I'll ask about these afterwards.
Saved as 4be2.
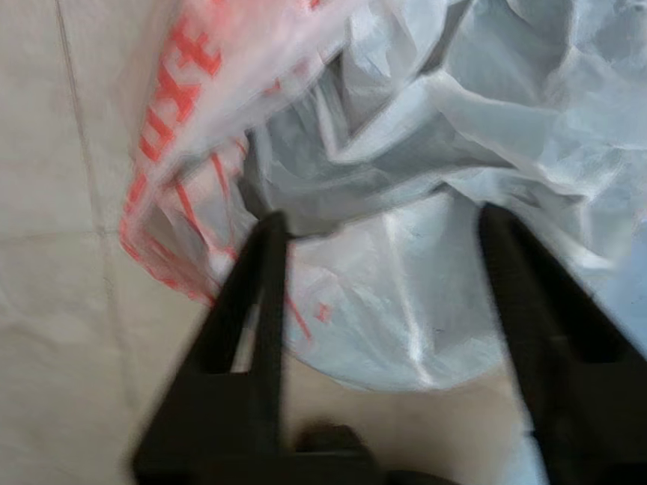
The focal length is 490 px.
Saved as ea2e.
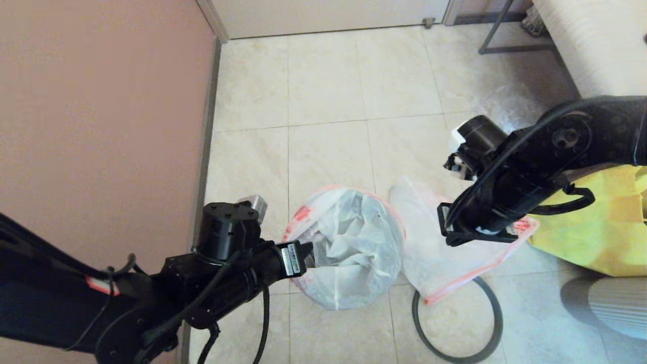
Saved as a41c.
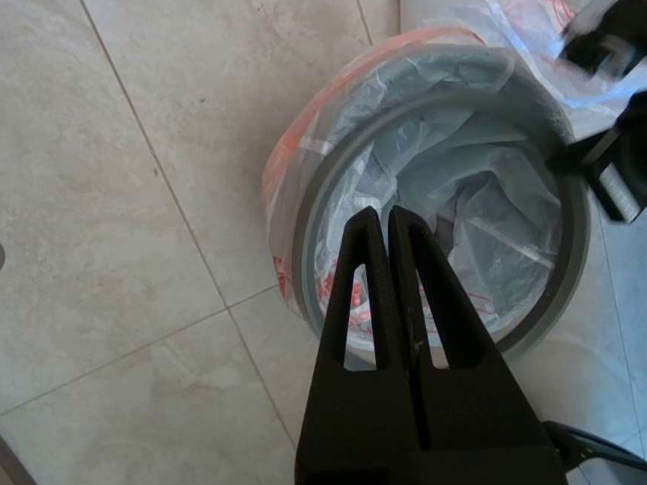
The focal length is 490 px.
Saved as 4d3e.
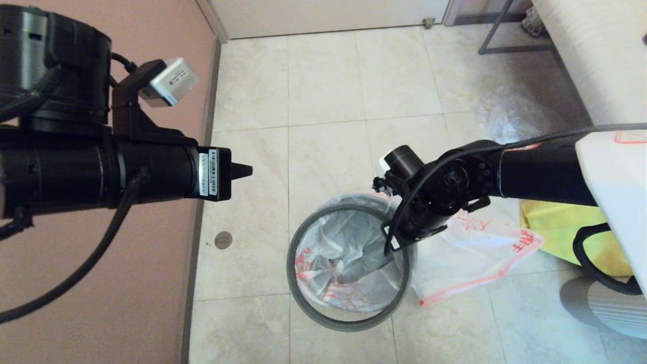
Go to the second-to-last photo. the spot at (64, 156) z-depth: 22.7in.
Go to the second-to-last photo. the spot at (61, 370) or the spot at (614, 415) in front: The spot at (61, 370).
